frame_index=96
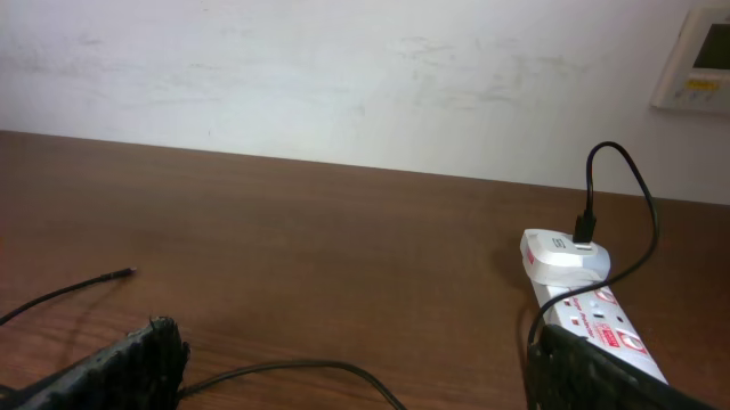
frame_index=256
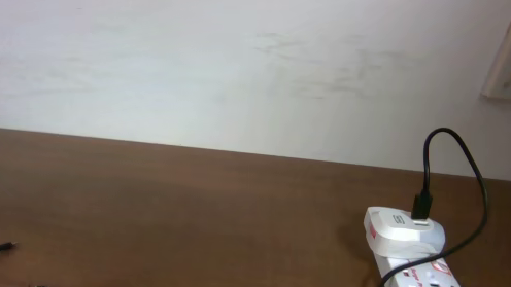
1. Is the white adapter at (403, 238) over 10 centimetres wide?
No
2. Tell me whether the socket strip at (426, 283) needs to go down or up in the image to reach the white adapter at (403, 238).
Up
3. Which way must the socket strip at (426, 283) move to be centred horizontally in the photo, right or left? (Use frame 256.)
Left
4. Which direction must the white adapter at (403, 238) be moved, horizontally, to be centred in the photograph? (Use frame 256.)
Left
